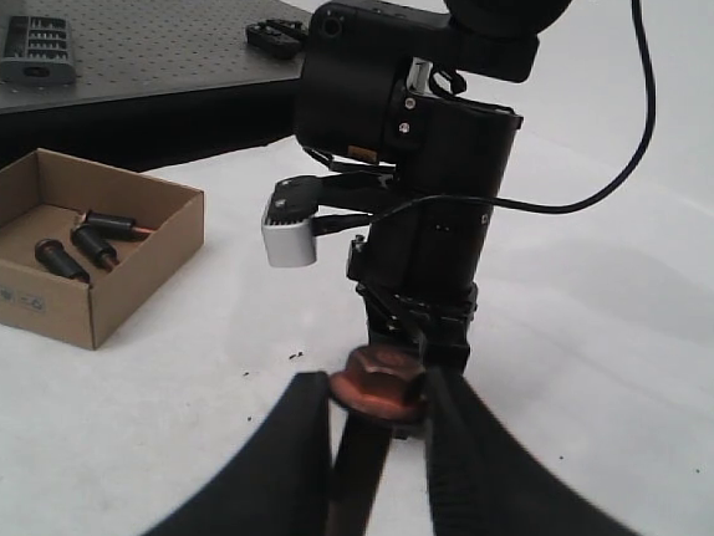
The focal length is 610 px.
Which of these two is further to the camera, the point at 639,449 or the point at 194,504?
the point at 639,449

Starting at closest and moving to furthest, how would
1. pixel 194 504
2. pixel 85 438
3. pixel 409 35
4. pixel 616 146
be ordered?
pixel 194 504, pixel 409 35, pixel 85 438, pixel 616 146

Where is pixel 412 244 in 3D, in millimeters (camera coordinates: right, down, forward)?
(27, -11, 295)

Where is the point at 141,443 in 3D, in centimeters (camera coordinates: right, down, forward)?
(-11.9, 9.6, 34.7)

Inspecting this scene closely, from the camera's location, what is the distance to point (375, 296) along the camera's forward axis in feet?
1.030

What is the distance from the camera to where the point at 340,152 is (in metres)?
0.293

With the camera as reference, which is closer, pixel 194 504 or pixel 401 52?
pixel 194 504

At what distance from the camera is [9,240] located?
0.482 m

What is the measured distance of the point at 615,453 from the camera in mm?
388

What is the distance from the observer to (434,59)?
0.893 ft

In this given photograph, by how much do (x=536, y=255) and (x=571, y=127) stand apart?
1.068 feet

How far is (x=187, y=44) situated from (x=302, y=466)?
2.712ft

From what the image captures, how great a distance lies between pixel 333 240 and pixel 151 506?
0.953ft

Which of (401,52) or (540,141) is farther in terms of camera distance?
(540,141)

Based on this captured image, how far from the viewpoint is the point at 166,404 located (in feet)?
1.218

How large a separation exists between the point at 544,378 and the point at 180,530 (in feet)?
1.319

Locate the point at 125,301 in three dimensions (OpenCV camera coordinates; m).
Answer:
(-0.155, 0.022, 0.417)

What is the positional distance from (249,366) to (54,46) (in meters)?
0.453

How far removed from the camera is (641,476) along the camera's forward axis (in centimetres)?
37.6

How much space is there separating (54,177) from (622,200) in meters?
0.603

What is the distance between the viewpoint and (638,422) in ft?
1.361

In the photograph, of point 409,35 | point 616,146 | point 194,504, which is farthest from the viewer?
point 616,146

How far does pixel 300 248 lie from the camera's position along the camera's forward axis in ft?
0.942
